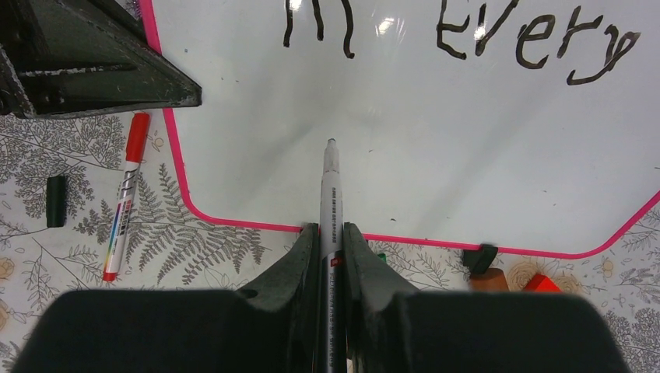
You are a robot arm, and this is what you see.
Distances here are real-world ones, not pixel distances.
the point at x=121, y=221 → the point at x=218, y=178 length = 0.105 meters
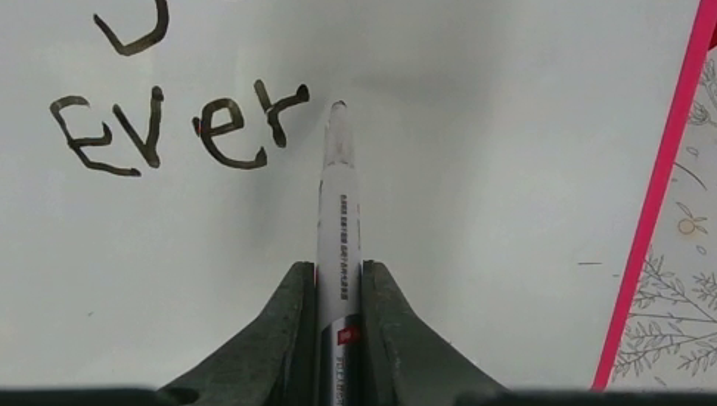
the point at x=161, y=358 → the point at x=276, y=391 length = 0.215 meters
